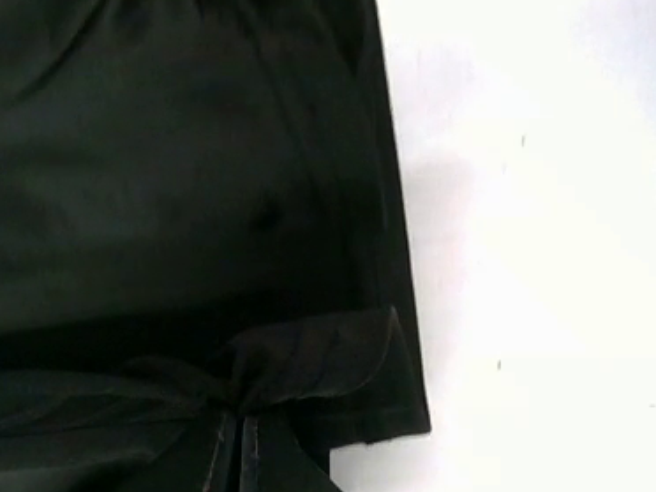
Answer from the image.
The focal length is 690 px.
Measured point to point, the spot at (87,92) and the black t-shirt at (11,156) are 2.6 centimeters apart.
From the lens, the black t-shirt at (11,156) is about 17.3 centimeters away.
The spot at (16,327) appears at a camera distance of 18.1 centimeters.
The segment joining the spot at (16,327) and the spot at (374,13) has a length of 12.4 centimeters.
Taking depth into account, the spot at (4,371) and the spot at (175,136) are 7.9 centimeters apart.
